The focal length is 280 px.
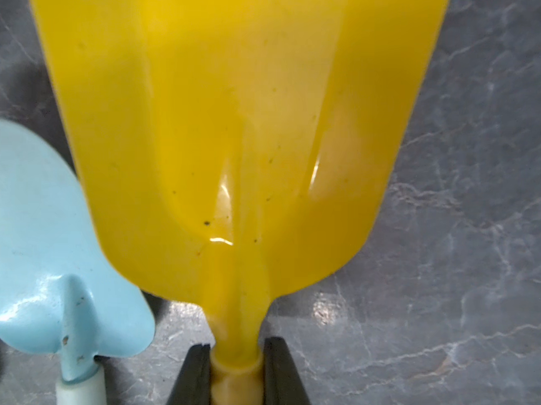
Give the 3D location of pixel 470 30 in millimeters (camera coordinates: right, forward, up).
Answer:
(55, 87, 44)

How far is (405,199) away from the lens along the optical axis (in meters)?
0.10

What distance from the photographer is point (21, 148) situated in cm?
7.7

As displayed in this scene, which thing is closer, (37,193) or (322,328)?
(37,193)

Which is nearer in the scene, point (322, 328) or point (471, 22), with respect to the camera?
point (471, 22)

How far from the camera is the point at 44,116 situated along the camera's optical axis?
0.09 metres

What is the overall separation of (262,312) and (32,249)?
90 mm

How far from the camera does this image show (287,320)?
10.9 centimetres

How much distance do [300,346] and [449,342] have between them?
5.3cm

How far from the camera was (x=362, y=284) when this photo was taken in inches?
4.14

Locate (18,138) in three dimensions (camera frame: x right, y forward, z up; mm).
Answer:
(-75, 75, 18)

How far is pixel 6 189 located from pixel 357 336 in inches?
5.26

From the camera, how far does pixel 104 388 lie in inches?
4.31

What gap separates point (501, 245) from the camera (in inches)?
4.01

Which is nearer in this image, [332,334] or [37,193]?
[37,193]

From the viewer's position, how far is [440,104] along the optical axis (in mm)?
91

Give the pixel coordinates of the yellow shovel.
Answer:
[230, 116]
